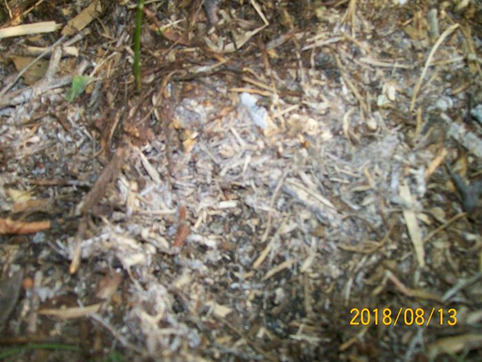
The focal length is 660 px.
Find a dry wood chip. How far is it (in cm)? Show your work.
Location: (412, 225)
Edge pixels: (403, 184), (423, 267)
Size in the image = √((423 - 403)² + (267 - 184)²) = 85 px
Physical size ≈ 4.4 cm
Depth = focal length × physical size / size in the image = 660 × 4.4 / 85 = 34.2 cm
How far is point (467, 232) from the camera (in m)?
0.341
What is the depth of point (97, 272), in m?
0.339
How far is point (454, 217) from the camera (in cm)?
34.3
